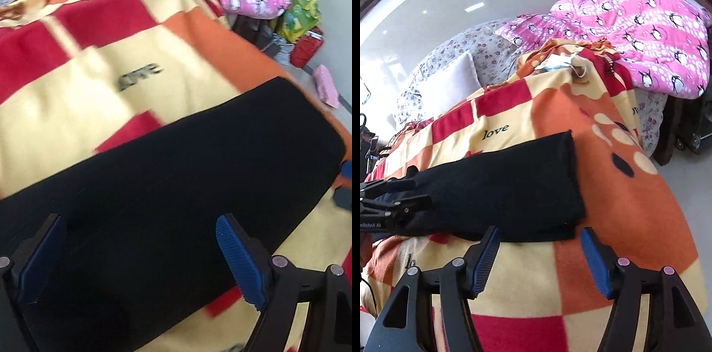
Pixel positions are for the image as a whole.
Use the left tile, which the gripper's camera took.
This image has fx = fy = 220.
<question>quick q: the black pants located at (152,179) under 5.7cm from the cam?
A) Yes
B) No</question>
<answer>B</answer>
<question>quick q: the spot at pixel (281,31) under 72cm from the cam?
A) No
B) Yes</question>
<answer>A</answer>
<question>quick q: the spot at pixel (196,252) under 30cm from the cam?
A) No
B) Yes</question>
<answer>B</answer>
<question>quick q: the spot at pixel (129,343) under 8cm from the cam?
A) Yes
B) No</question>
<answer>B</answer>
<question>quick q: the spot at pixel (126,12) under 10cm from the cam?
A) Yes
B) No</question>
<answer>B</answer>
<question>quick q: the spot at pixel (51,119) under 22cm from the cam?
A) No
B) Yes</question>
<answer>B</answer>
